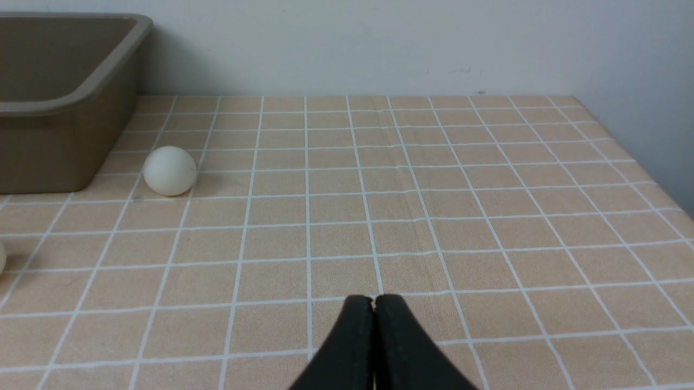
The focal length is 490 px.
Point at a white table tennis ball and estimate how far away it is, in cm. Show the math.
Location: (169, 168)
Edges: (169, 146), (169, 195)
Size in the image = 195 - 146 = 49 px
Real size ≈ 4.0 cm
Depth = focal length × real size / size in the image = 490 × 4.0 / 49 = 40.0 cm
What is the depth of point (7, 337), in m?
0.296
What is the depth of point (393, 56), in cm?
54.6
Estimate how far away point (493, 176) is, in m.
0.439
